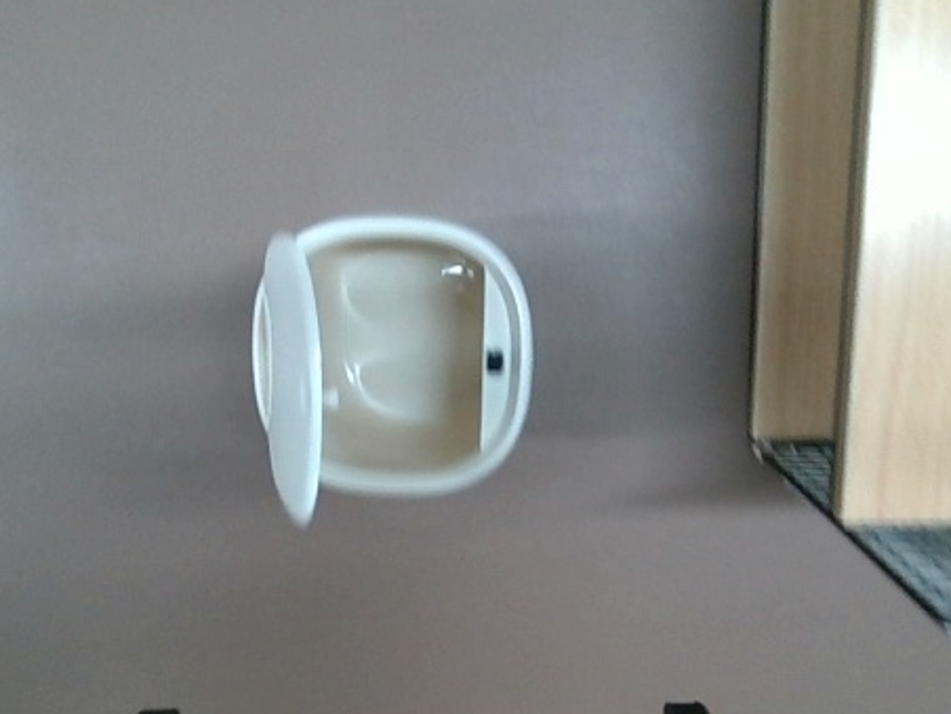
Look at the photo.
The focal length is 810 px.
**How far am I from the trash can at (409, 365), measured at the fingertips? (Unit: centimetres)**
It measures 37.4 cm.

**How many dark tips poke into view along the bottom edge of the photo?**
Two dark tips are visible there.

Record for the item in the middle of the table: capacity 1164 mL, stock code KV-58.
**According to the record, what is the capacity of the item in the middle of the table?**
1164 mL

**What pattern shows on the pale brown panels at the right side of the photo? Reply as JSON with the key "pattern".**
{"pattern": "wood grain"}

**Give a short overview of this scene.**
A white, rounded container with its lid raised sits on a plain grey-brown surface, seen from above. It looks empty inside. Part of a light wooden structure is on the right, with a patch of dark grey flooring below it.

